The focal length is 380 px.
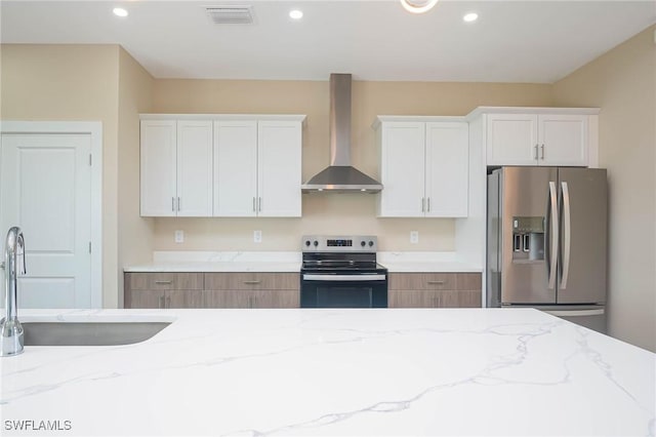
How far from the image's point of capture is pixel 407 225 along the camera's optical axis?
366cm

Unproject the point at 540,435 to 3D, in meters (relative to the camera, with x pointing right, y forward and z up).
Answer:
(0.38, 0.68, -0.39)

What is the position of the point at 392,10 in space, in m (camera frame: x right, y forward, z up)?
(0.41, 2.39, 1.32)

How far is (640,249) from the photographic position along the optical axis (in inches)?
103

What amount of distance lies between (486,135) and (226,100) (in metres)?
2.37

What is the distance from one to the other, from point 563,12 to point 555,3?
0.47 feet

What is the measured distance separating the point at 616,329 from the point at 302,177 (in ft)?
9.32

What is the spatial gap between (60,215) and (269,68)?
2058 mm

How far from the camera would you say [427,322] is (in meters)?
1.38

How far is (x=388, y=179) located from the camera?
131 inches

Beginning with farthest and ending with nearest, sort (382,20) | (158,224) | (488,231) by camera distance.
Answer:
(158,224) > (488,231) > (382,20)

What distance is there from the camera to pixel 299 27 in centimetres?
260

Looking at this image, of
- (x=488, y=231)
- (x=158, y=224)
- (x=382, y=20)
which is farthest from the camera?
(x=158, y=224)

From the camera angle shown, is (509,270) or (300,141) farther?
(300,141)

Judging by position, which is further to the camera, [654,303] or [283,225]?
[283,225]

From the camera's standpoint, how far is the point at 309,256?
3.55m

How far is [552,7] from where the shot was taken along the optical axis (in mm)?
2346

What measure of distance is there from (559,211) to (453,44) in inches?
58.3

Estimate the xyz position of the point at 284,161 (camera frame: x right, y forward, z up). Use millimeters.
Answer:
(-386, 3330, 504)

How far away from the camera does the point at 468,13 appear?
2418 millimetres

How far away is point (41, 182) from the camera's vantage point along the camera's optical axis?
9.46 ft

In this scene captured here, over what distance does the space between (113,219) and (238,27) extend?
170cm

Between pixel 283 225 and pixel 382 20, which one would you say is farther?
pixel 283 225
